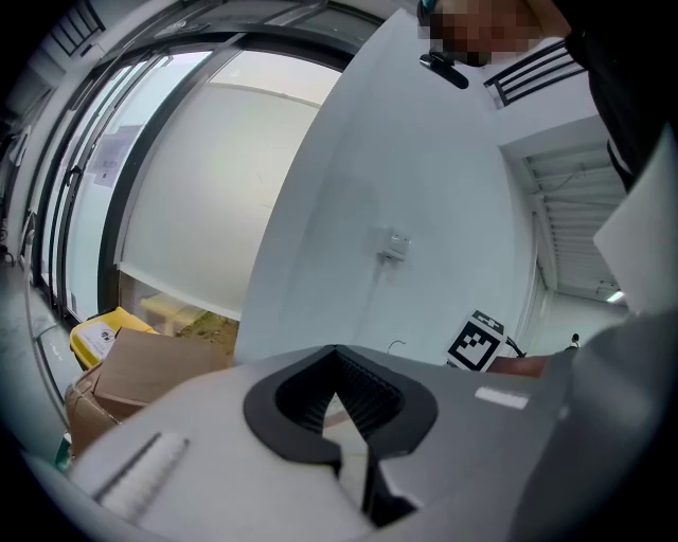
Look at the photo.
Q1. The spot at [313, 236] or the spot at [393, 341]: which one is farther away from the camera? Answer in JSON.
A1. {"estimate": "spot at [393, 341]"}

Q2. The spot at [301, 127] or the spot at [214, 356]: which one is farther away from the camera? Answer in JSON.
A2. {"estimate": "spot at [301, 127]"}

Q3. The spot at [255, 146] or the spot at [399, 165]: which one is farther away from the camera? Answer in JSON.
A3. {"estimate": "spot at [255, 146]"}

